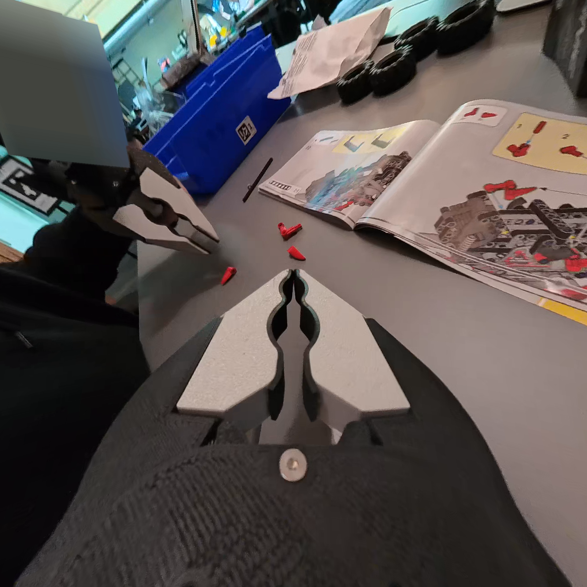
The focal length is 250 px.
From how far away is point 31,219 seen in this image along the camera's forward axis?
3.979 metres

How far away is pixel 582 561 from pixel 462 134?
9.27 inches

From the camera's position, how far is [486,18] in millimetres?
267

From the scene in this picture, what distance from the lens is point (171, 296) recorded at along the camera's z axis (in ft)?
1.080

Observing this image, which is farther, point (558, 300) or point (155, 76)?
point (155, 76)

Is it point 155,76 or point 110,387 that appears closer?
point 110,387

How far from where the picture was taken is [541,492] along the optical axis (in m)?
0.095

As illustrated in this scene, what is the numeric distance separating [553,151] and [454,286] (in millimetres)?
111

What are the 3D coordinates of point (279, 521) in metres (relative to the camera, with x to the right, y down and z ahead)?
(-0.002, 0.039, 0.043)

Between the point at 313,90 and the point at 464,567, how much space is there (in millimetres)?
621

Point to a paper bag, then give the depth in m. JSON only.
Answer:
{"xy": [330, 52], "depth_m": 0.407}

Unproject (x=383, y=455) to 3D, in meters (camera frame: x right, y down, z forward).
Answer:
(0.019, 0.034, 0.051)

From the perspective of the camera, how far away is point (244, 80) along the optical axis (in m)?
0.423

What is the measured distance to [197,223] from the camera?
0.842 ft

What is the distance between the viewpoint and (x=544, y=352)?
0.115m

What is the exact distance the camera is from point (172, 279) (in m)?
0.354

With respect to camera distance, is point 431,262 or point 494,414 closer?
point 494,414
